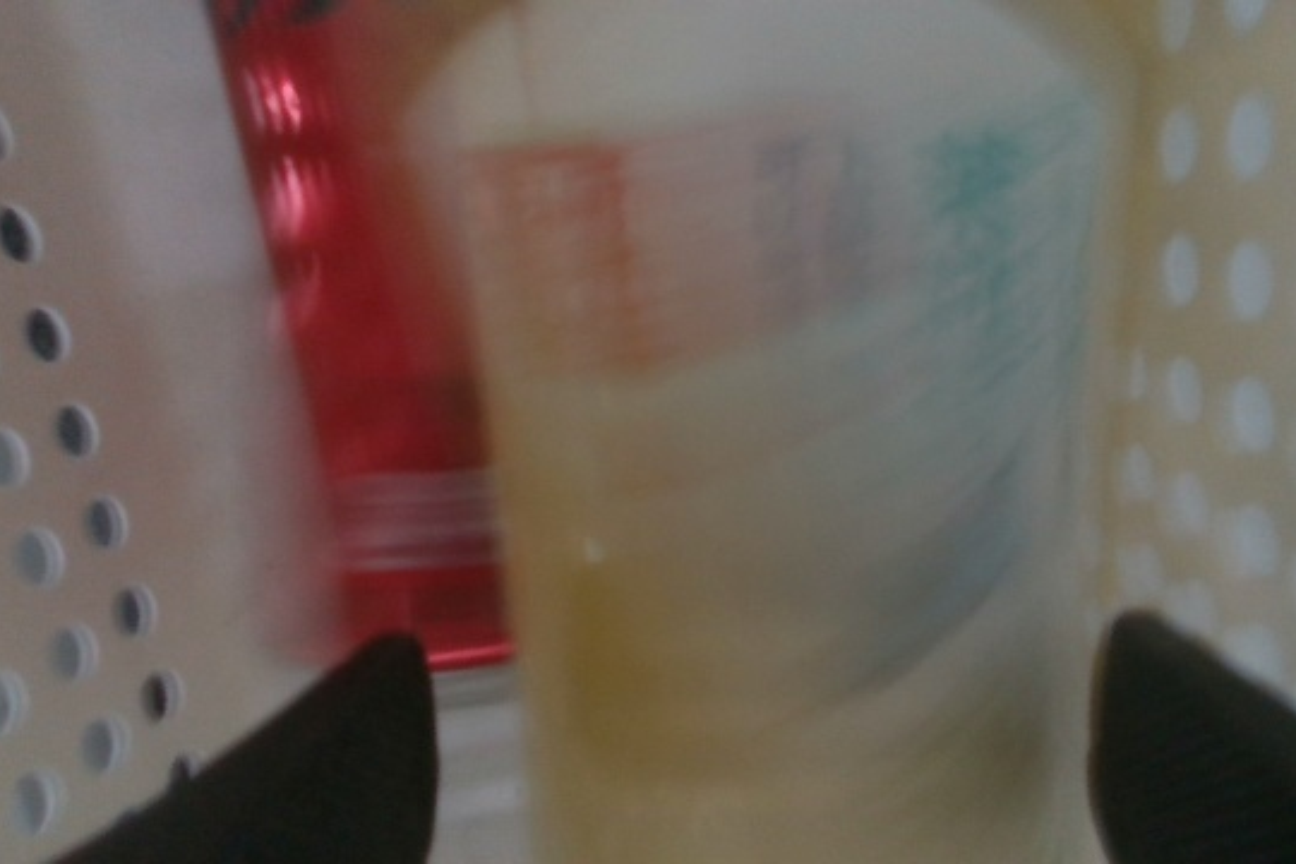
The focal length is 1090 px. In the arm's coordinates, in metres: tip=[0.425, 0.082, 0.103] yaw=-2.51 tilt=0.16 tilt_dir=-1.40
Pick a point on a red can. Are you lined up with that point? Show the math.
Red can: pixel (354, 358)
Going straight down, the gripper lands at: (714, 506)
Error right in the image ≈ -0.063 m
Error up in the image ≈ 0.029 m
Image right, in the arm's axes = (cos(yaw), sin(yaw)) = (cos(-2.51), sin(-2.51)) = (-0.807, -0.590)
Image up, in the arm's axes = (-sin(yaw), cos(yaw)) = (0.590, -0.807)
Move = error right × image right + error up × image up = -0.063 × (-0.807, -0.590) + 0.029 × (0.590, -0.807) = (0.068, 0.014) m
New position = tip + move = (0.425, 0.082) + (0.068, 0.014) = (0.493, 0.096) m
Distance to move = √(0.068² + 0.014²) = 0.069 m
Lined up (within 0.02 m)? 0.069 ≥ 0.02, so no
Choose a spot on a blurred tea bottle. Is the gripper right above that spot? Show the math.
Blurred tea bottle: pixel (786, 457)
Going straight down, the gripper lands at: (714, 506)
Error right in the image ≈ 0.014 m
Error up in the image ≈ 0.009 m
Image right, in the arm's axes = (cos(yaw), sin(yaw)) = (cos(-2.51), sin(-2.51)) = (-0.807, -0.590)
Image up, in the arm's axes = (-sin(yaw), cos(yaw)) = (0.590, -0.807)
Move = error right × image right + error up × image up = 0.014 × (-0.807, -0.590) + 0.009 × (0.590, -0.807) = (-0.006, -0.016) m
New position = tip + move = (0.425, 0.082) + (-0.006, -0.016) = (0.419, 0.066) m
Distance to move = √((-0.006)² + (-0.016)²) = 0.017 m
Lined up (within 0.02 m)? 0.017 < 0.02, so yes
